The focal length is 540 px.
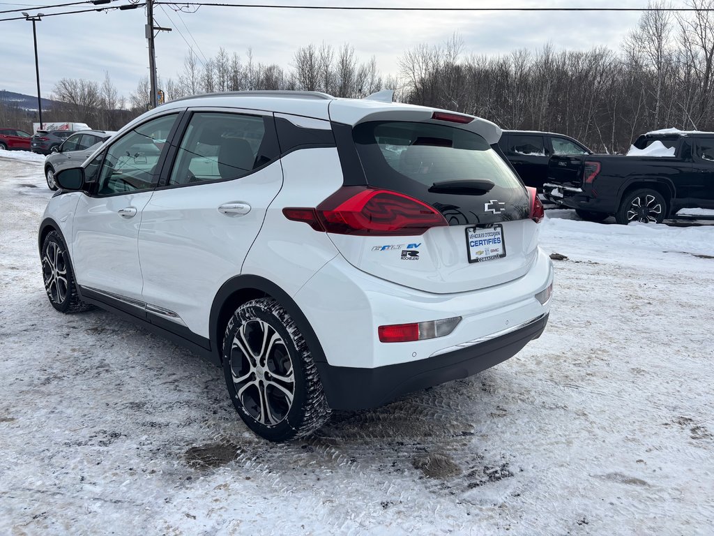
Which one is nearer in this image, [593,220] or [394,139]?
[394,139]

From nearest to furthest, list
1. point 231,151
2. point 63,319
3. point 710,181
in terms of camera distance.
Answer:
1. point 231,151
2. point 63,319
3. point 710,181

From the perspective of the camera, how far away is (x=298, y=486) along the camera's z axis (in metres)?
2.47

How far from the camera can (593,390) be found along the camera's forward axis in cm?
352

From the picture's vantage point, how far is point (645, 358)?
159 inches

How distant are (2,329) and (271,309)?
10.0 ft

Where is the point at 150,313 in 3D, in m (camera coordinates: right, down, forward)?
(-1.37, 0.30, 3.57)

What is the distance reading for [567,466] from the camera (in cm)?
265

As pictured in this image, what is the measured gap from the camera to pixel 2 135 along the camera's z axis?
39.5 metres

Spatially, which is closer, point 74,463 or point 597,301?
point 74,463

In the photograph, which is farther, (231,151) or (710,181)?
(710,181)

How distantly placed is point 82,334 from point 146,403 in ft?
4.88

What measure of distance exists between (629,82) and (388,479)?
4750 cm

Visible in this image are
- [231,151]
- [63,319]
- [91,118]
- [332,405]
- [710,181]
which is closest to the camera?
[332,405]

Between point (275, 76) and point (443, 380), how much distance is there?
63.0 metres

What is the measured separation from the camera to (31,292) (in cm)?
548

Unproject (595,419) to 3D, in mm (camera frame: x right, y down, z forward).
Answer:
(1394, 881, 3139)

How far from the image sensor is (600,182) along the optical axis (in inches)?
414

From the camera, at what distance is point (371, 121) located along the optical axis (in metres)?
2.58

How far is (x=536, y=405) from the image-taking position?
330 cm

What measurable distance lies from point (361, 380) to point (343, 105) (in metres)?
1.31

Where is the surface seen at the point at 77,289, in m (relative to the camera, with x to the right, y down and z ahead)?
(-2.38, 0.19, 4.58)

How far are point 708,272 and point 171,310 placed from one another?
22.2ft
